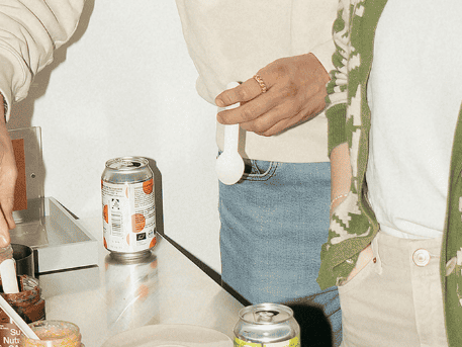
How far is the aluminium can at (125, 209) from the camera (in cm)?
218.0
